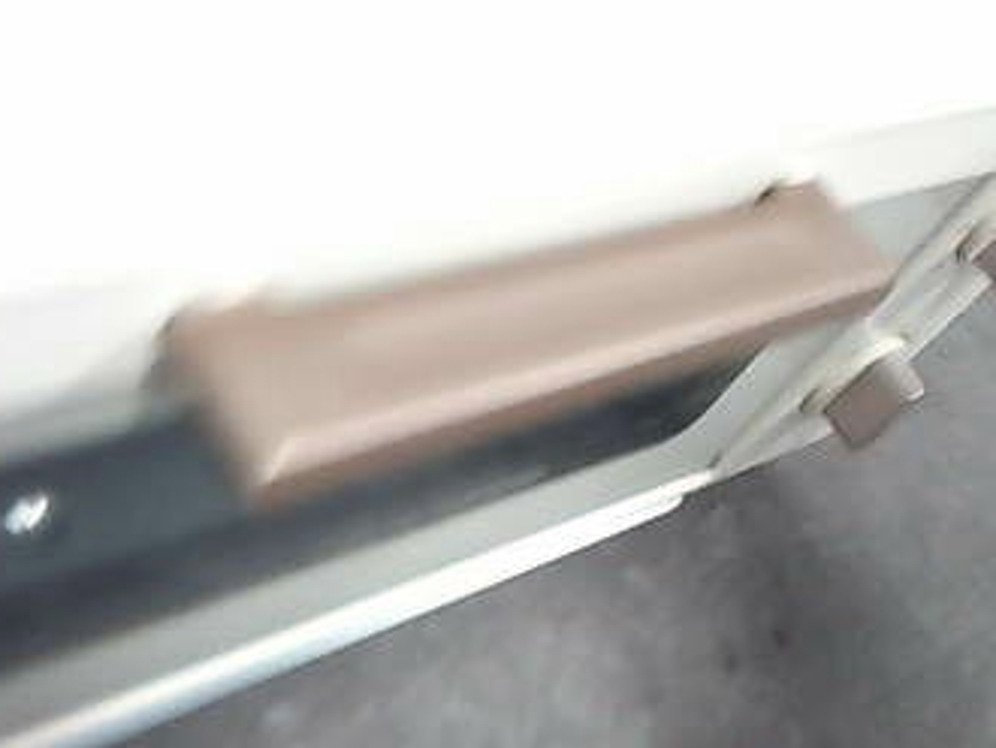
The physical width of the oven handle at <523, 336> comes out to 27 mm.
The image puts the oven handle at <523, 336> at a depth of 207 mm.
